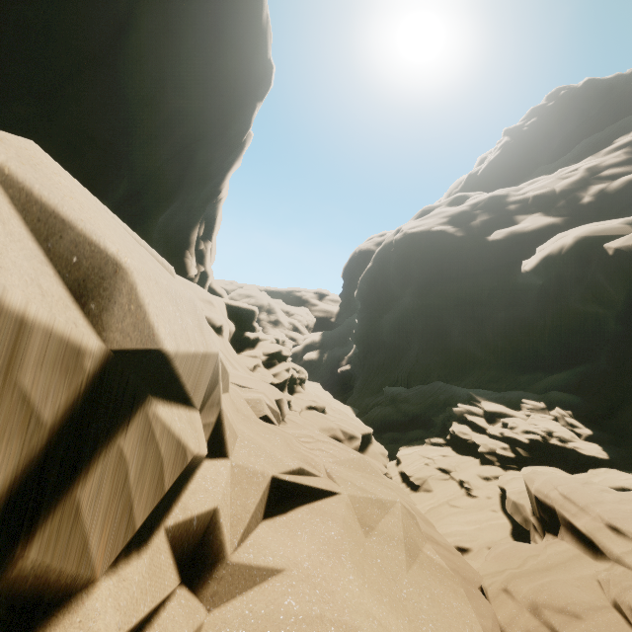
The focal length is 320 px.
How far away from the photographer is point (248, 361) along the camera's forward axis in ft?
33.8

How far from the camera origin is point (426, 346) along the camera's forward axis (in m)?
38.5

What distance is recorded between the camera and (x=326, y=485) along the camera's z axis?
3.09 m

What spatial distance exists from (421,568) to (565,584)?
799 cm

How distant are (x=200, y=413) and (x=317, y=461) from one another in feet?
6.64

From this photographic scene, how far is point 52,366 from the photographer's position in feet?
2.31

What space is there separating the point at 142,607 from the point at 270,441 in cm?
219

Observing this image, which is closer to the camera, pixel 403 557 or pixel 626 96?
pixel 403 557

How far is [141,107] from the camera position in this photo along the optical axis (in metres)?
14.7

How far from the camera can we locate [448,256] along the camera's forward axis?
3825cm

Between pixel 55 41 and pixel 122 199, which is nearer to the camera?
pixel 55 41

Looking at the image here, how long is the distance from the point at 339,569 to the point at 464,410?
21172 mm

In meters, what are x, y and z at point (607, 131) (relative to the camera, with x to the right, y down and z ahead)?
(38.21, -24.11, 41.38)

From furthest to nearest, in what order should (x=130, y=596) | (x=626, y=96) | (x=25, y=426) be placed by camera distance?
(x=626, y=96), (x=130, y=596), (x=25, y=426)

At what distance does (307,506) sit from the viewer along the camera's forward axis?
2723 millimetres

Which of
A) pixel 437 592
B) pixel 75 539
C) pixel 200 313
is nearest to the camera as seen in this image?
pixel 75 539

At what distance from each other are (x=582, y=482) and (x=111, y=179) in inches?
886

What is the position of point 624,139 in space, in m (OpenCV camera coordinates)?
(34.58, -19.75, 35.41)

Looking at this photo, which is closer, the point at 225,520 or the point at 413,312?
the point at 225,520

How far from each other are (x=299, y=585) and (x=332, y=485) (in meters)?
1.36

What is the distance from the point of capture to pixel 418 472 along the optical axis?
683 inches

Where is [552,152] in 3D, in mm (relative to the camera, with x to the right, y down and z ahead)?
(40813, -28203, 54531)

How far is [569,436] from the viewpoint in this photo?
16281 millimetres
